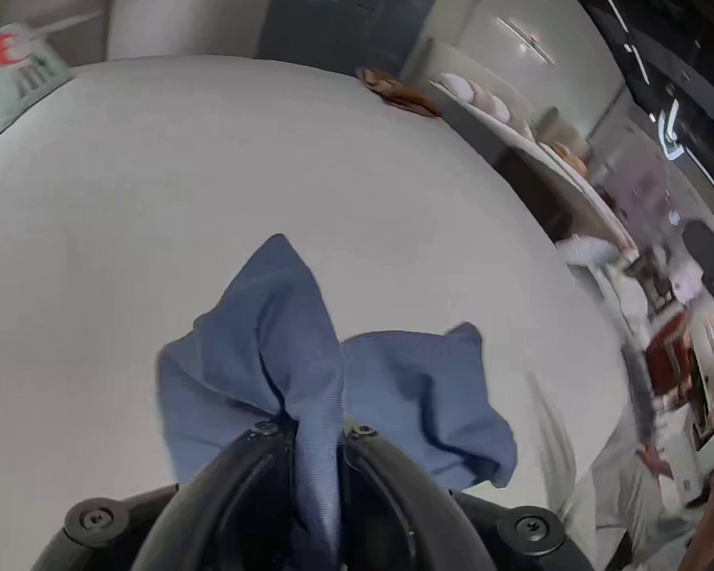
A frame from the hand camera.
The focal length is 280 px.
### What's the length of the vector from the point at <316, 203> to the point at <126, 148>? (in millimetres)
~326 millimetres

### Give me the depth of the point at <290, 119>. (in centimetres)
Looks like 51.4 centimetres.

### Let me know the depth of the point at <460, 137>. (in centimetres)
96.4 centimetres, roughly.

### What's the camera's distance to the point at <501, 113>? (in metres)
2.416 metres or so.

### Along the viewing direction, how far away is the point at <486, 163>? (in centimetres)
Close to 87.7 centimetres.

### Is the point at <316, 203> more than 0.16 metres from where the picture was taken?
yep

